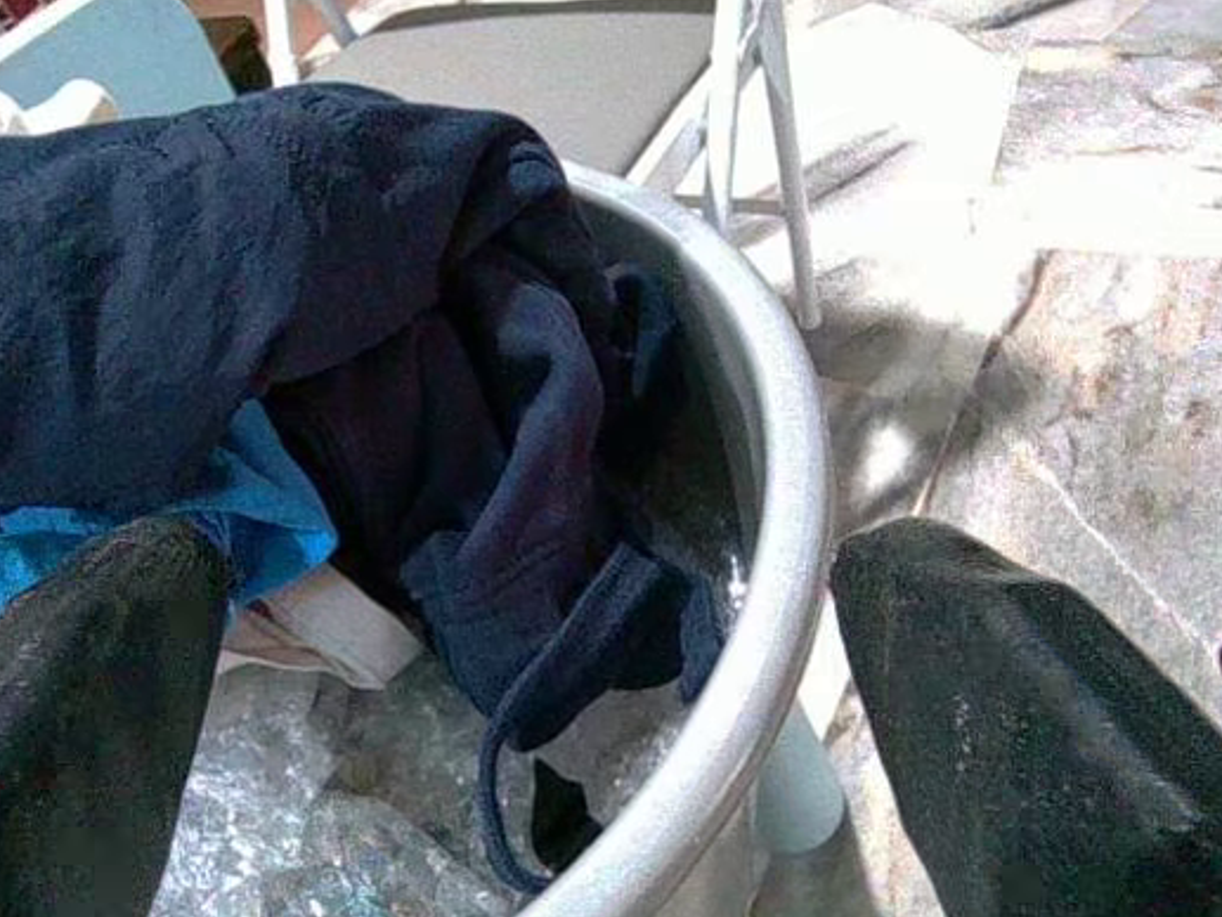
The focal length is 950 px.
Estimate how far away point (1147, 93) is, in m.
1.04
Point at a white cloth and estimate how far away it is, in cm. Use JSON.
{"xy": [313, 625], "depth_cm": 22.3}
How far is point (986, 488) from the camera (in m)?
0.84
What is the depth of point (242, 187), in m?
0.18
